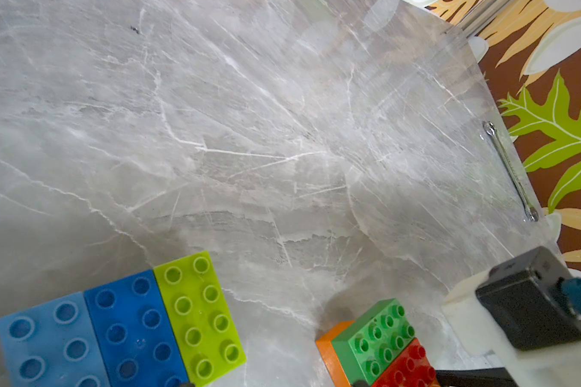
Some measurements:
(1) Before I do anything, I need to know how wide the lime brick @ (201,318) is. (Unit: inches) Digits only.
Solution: 1.2
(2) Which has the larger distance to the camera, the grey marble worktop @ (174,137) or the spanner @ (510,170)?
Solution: spanner
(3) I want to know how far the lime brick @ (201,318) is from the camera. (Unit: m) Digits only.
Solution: 0.157
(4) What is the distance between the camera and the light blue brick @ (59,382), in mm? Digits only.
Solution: 121
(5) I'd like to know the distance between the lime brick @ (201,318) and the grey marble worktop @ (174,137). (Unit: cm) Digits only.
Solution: 13.7
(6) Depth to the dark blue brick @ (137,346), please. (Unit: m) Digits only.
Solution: 0.137
